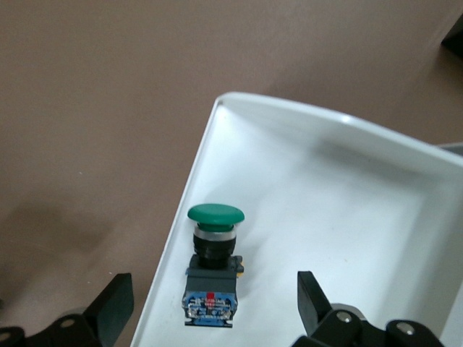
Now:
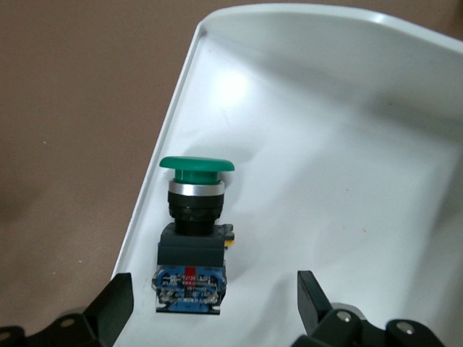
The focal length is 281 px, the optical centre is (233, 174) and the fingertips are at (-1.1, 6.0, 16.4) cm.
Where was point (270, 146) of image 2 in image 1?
[273, 194]
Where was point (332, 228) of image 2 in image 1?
[320, 258]
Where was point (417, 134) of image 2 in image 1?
[390, 183]
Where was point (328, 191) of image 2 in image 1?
[317, 229]
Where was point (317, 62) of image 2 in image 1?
[313, 131]
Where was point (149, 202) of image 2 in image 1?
[177, 237]
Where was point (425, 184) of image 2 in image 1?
[396, 223]
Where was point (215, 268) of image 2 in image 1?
[229, 294]
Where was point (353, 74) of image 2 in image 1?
[339, 141]
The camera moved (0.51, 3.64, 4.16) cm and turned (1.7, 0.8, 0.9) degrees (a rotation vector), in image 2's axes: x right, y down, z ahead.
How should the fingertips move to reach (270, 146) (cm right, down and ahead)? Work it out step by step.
In image 1: (273, 194)
Lens distortion: small
Corrected for the turn = (273, 194) rotated by (-1.7, -0.8, -0.9) degrees = (269, 202)
Parallax in y = 202 - 146 = 56 px
Pixels from centre = 202 - 174 = 28 px
Depth = (focal length × move down - pixels from centre × move ahead) / parallax = (281 × 3.64 - 28 × 4.16) / 56 = (1022.84 - 116.48) / 56 = 906.36 / 56 = 16.2 cm
Right of the camera = (x - centre x) × depth / focal length = (270 - 233) × 16.2 / 281 = 2.1 cm
Down from the camera = (y - centre y) × depth / focal length = (146 - 174) × 16.2 / 281 = -1.6 cm
From the fingertips = (right, down, depth) - fingertips = (2.1, -1.6, 16.2) - (-1.1, 6.0, 16.4) = (3.2, -7.6, -0.2) cm
Between the fingers? no
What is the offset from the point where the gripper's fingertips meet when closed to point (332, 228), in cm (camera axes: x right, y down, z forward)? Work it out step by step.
In image 1: (320, 258)
Lens distortion: small
Corrected for the turn = (320, 258) rotated by (-1.7, -0.8, -0.9) degrees = (318, 265)
Parallax in y = 265 - 228 = 37 px
Pixels from centre = 265 - 174 = 91 px
Depth = (focal length × move down - pixels from centre × move ahead) / parallax = (281 × 3.64 - 91 × 4.16) / 37 = (1022.84 - 378.56) / 37 = 644.28 / 37 = 17.4 cm
Right of the camera = (x - centre x) × depth / focal length = (332 - 233) × 17.4 / 281 = 6.1 cm
Down from the camera = (y - centre y) × depth / focal length = (228 - 174) × 17.4 / 281 = 3.3 cm
From the fingertips = (right, down, depth) - fingertips = (6.1, 3.3, 17.4) - (-1.1, 6.0, 16.4) = (7.2, -2.7, 1.0) cm
Between the fingers? no
